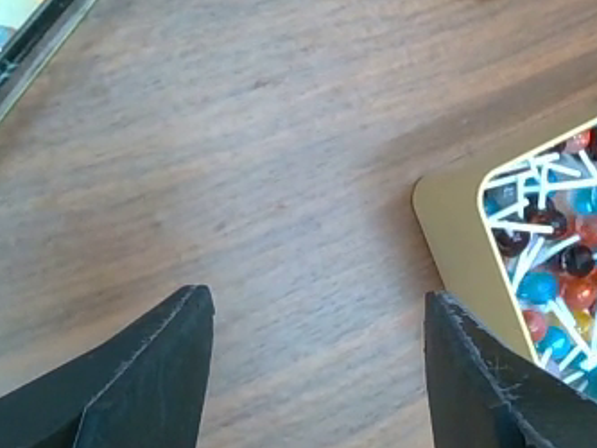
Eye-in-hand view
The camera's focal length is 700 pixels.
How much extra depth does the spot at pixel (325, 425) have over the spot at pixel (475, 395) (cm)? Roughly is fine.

18

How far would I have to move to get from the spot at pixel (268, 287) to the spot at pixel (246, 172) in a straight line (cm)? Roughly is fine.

4

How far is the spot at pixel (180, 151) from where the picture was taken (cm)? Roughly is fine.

25

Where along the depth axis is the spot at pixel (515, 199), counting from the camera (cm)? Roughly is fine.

27

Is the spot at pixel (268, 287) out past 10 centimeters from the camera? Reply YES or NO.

YES

